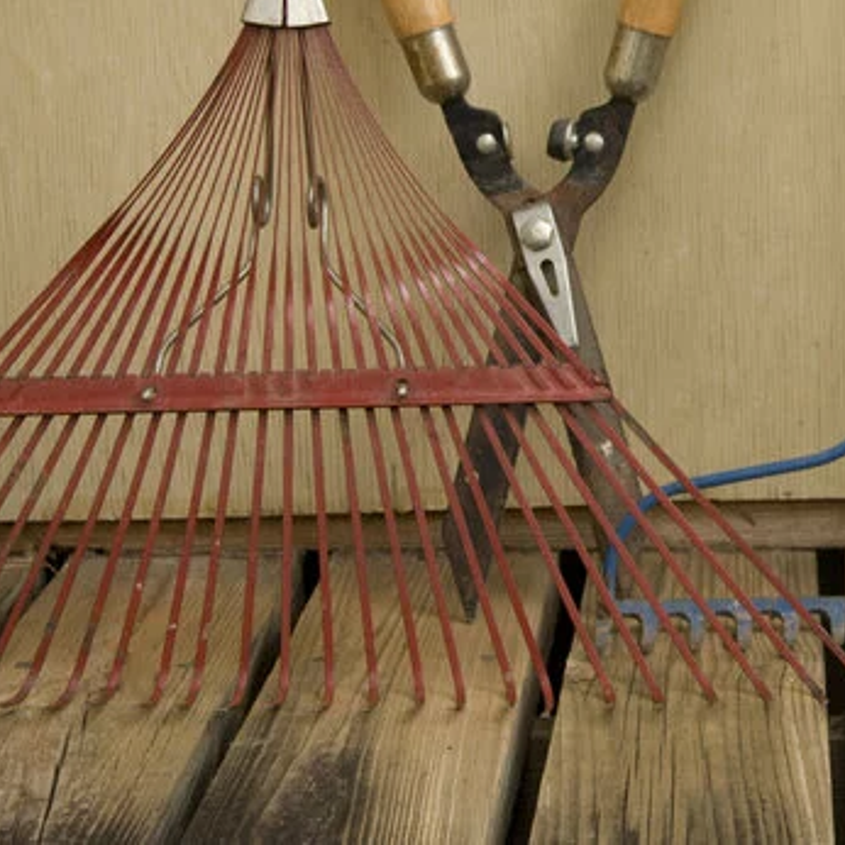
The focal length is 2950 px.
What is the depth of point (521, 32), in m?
1.686
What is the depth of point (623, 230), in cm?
170.7
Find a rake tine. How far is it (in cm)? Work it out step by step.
Location: (506, 567)
Edges: (450, 411), (550, 711)
Apparent size = sqrt((550 - 450)^2 + (711 - 411)^2) = 316 px
True size ≈ 16.3 cm
Depth = focal length * true size / apparent size = 2950 * 16.3 / 316 = 152.2 cm
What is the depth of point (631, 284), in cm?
171.3
